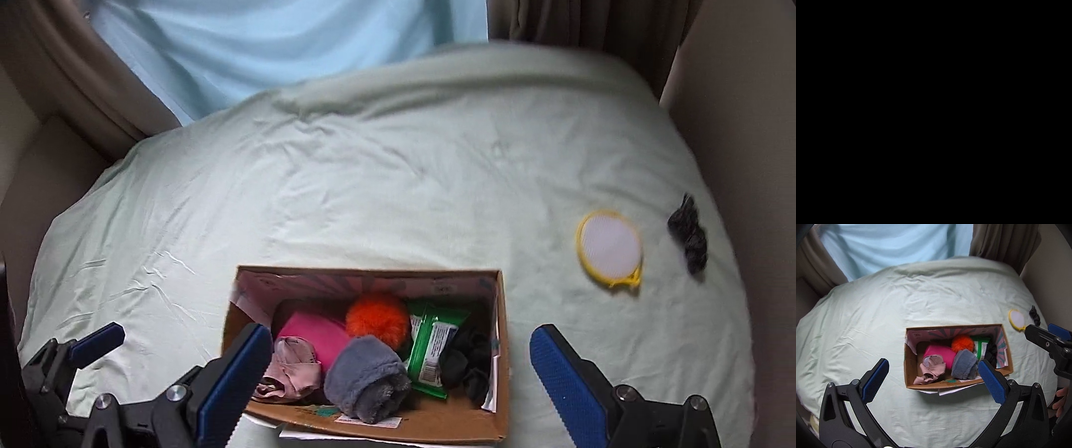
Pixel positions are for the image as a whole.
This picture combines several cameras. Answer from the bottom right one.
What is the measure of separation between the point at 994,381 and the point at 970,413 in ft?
1.043

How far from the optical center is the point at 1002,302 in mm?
439

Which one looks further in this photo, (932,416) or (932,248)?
(932,248)

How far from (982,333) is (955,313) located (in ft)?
0.472

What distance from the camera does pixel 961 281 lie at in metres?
0.500

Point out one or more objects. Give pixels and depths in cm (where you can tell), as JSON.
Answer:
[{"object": "small black scrunchie", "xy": [1035, 313]}, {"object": "pale green bedsheet", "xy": [882, 320], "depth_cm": 42.4}, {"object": "green packet", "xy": [981, 348], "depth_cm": 32.4}, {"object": "black cloth", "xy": [991, 352], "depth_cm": 33.2}, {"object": "cardboard box", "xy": [1009, 362], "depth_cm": 25.6}, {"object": "orange pompom", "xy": [962, 343], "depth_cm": 31.7}]

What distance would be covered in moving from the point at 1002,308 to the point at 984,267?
0.295m

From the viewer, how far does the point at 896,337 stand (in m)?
0.392

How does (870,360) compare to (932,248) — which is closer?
(870,360)

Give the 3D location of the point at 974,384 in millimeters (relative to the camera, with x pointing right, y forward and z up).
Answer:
(101, 230, -137)

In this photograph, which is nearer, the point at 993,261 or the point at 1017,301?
the point at 1017,301

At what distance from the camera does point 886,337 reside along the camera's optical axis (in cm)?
39.3

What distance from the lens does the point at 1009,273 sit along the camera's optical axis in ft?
1.704

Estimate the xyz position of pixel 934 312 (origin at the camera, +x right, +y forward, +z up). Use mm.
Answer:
(2, 431, 74)

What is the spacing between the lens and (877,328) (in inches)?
16.07

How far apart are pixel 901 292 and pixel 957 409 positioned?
551 mm

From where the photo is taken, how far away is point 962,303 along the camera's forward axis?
44.5 cm

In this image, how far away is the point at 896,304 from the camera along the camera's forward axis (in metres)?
0.456
